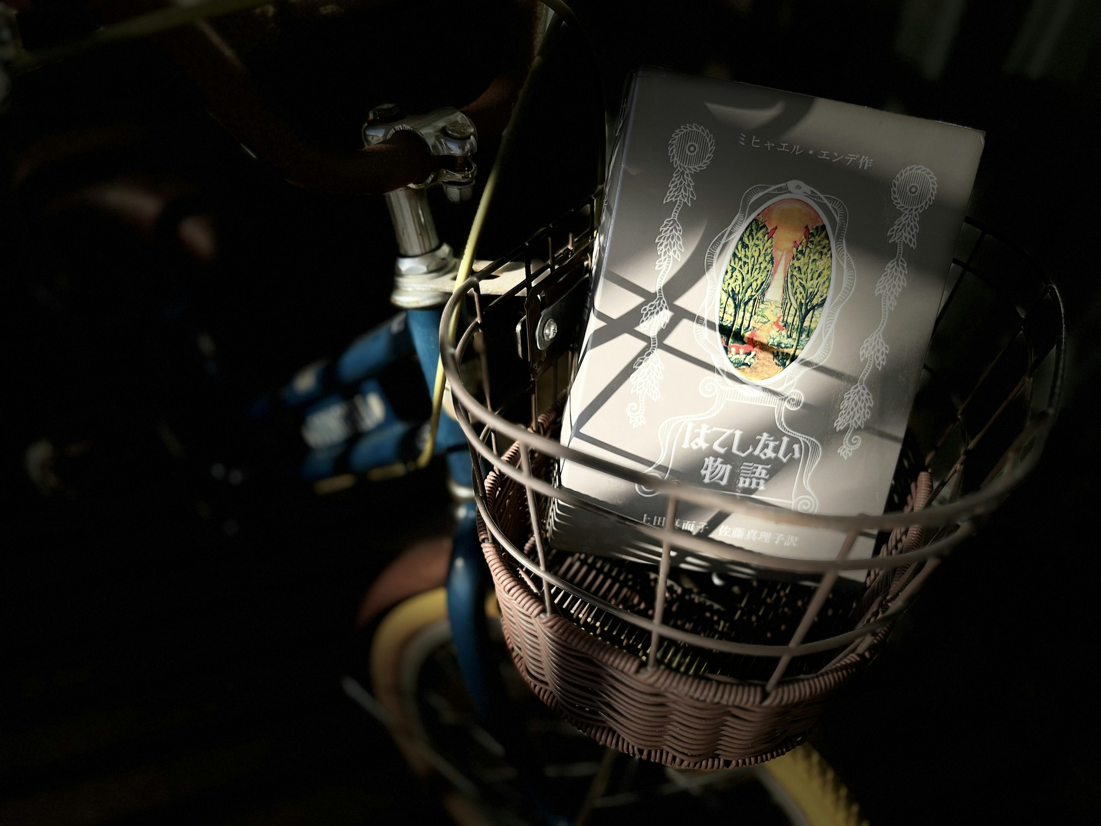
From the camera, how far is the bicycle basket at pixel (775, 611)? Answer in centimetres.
43.1
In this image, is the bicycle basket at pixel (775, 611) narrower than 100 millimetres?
no
